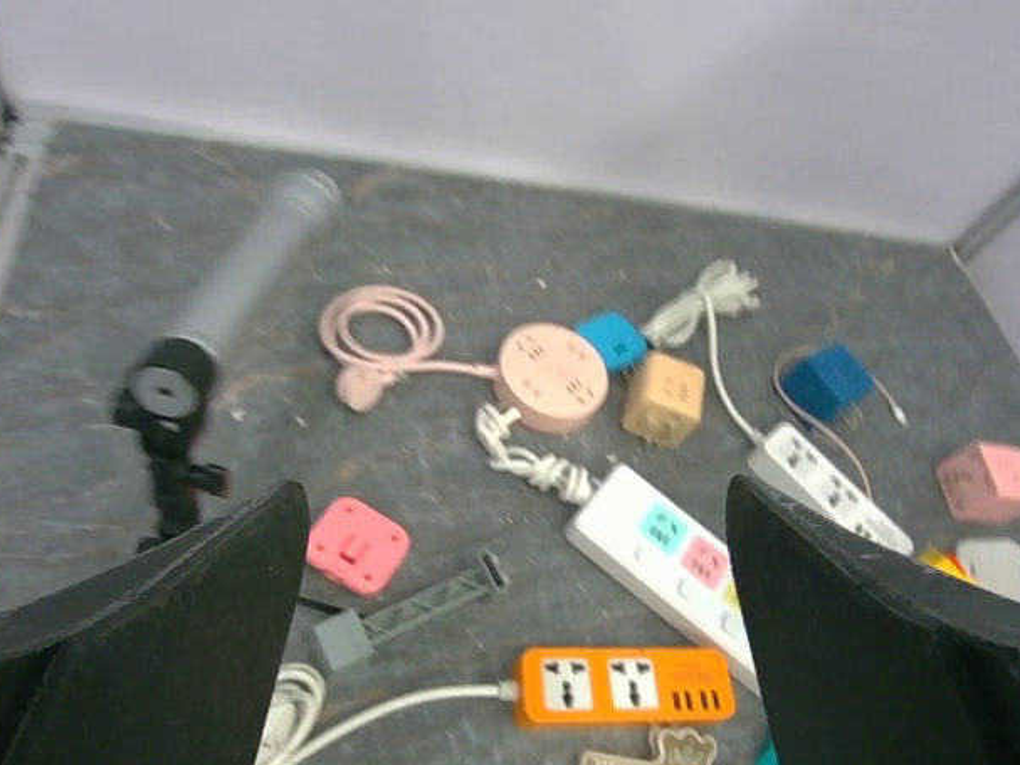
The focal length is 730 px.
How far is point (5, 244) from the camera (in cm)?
59.0
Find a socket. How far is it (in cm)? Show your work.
Position in the image: (553, 355)
Edges: (507, 335), (591, 419)
Apparent span = √((591 - 507)² + (419 - 335)²) = 119 px
Actual span ≈ 10.5 cm
Distance = focal length × actual span / apparent span = 730 × 10.5 / 119 = 64.4 cm
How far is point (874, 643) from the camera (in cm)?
8.7
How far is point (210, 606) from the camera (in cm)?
10.2
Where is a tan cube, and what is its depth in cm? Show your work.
Position in the image: (666, 397)
Edges: (656, 444), (673, 356)
Apparent span = √((673 - 656)² + (444 - 356)²) = 90 px
Actual span ≈ 8.0 cm
Distance = focal length × actual span / apparent span = 730 × 8.0 / 90 = 64.9 cm
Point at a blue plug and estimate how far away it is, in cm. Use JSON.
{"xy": [610, 340], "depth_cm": 70.2}
